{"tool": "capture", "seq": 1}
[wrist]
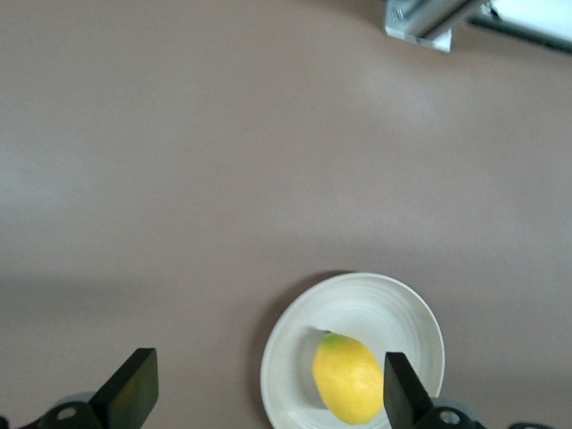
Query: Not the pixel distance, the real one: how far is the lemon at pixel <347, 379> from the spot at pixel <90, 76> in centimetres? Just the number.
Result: 35.7
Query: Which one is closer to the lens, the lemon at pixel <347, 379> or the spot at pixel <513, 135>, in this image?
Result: lemon at pixel <347, 379>
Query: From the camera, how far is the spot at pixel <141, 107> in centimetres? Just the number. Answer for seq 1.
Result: 36.2
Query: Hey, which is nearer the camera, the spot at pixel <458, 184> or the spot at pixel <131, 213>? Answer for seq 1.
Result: spot at pixel <131, 213>
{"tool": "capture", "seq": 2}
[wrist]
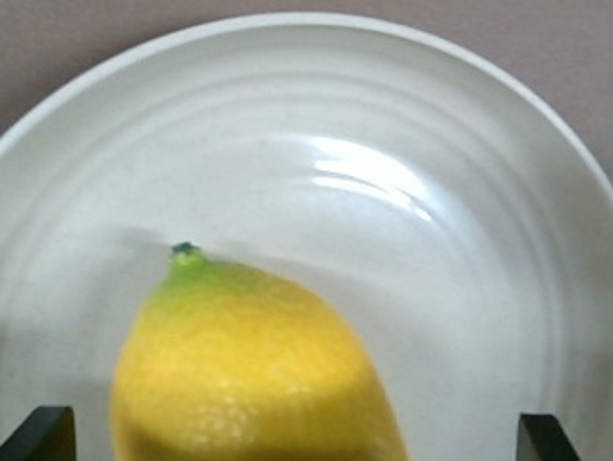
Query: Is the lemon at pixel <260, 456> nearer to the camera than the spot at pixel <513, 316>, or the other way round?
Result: lemon at pixel <260, 456>
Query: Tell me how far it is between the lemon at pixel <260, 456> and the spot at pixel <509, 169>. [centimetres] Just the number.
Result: 10.2
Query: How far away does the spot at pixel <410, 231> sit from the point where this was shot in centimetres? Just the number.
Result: 20.6
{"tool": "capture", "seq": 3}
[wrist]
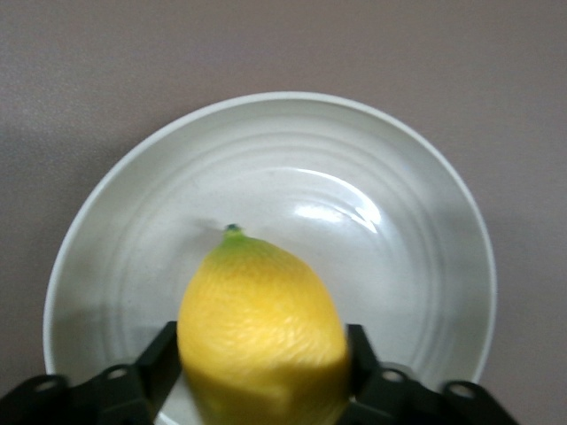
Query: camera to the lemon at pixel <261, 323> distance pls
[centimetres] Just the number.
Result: 10.6
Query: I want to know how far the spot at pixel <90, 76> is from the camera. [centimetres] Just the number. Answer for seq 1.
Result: 35.3
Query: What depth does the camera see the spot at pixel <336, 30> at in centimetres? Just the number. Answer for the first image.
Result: 40.5
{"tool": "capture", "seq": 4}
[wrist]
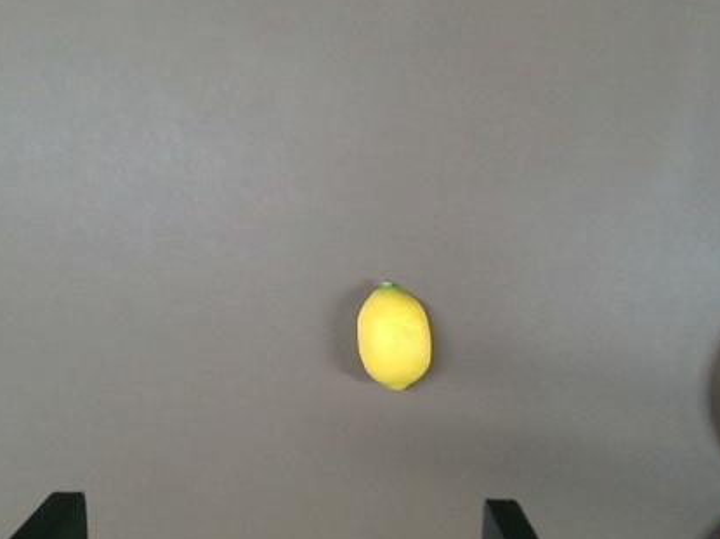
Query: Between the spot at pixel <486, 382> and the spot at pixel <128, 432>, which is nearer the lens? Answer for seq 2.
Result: spot at pixel <128, 432>
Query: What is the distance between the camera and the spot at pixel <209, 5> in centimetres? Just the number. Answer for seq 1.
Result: 37.7
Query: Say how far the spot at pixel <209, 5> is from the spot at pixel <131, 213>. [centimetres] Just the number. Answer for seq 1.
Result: 21.3
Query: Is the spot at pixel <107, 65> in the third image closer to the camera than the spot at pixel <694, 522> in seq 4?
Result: Yep
